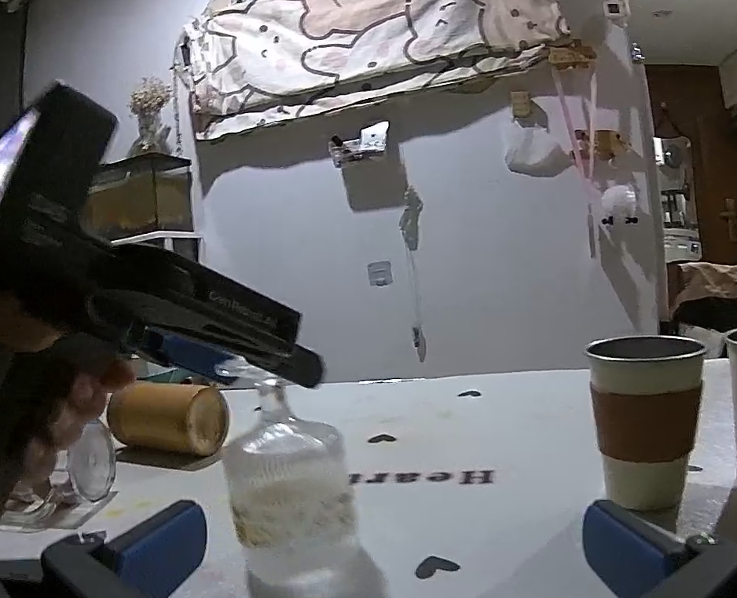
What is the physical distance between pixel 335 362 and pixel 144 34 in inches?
43.46

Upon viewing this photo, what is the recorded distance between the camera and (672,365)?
12.11 inches

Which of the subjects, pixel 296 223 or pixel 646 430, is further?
pixel 296 223

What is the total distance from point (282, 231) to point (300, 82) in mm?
376

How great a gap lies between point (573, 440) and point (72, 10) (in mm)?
1908

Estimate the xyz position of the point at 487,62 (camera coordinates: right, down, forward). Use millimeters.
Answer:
(268, -557, 1268)

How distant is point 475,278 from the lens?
53.48 inches

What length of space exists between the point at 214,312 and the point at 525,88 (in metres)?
1.254

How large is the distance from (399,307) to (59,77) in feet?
4.293

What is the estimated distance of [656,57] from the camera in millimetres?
2892

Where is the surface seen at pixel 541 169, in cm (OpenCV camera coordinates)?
(39.5, -30.7, 129.3)

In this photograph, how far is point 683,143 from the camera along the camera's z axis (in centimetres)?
302.5

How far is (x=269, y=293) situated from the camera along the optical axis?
1.486 metres

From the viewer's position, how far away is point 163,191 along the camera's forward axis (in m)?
1.362

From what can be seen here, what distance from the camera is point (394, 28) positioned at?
1.310 m

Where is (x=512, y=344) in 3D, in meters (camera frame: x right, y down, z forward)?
(0.339, 0.106, 1.350)

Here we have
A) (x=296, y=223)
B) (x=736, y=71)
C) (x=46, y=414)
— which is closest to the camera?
(x=46, y=414)

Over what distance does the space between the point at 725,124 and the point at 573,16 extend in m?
2.430

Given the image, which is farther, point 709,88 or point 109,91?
point 709,88

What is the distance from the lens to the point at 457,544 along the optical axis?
12.89 inches

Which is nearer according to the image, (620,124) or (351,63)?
(620,124)

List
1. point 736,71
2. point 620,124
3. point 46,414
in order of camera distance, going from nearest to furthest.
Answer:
point 46,414, point 620,124, point 736,71

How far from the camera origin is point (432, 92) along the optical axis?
1.334 metres
